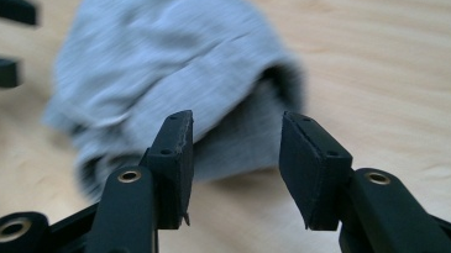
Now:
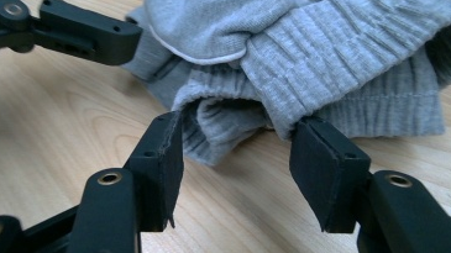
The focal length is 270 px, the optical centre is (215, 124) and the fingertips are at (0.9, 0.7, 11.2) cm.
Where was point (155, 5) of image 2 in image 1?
[59, 74]
